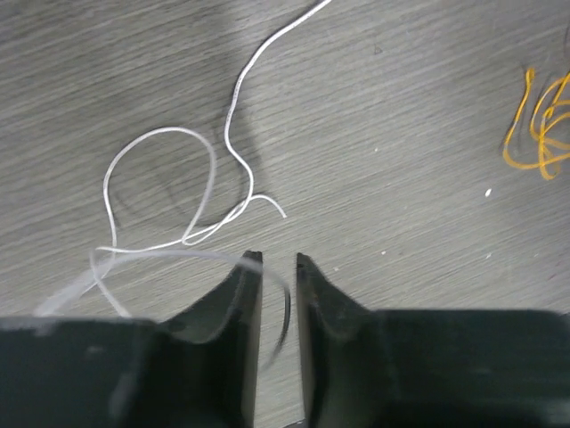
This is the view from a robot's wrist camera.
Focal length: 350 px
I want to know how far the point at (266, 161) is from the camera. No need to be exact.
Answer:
About 184 mm
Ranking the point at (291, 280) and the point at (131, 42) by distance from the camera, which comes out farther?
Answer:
The point at (291, 280)
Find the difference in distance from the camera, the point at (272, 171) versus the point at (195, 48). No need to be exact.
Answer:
About 39 mm
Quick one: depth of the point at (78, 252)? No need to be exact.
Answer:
About 186 mm
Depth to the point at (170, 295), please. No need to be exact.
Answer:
About 215 mm
